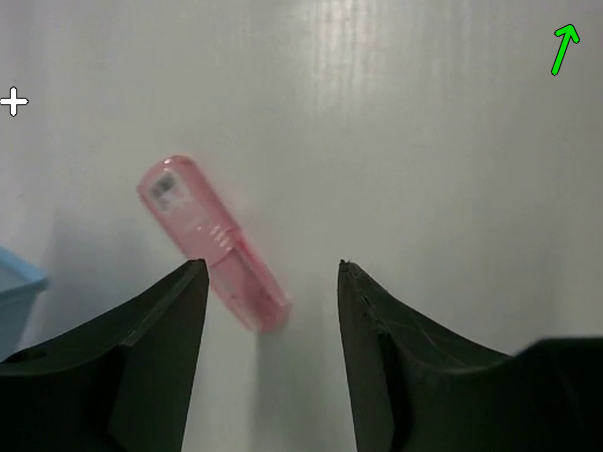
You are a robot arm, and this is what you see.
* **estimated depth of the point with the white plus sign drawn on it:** 21.5 centimeters.
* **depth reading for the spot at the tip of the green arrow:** 16.4 centimeters.
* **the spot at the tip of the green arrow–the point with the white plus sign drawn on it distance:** 24.1 centimeters.
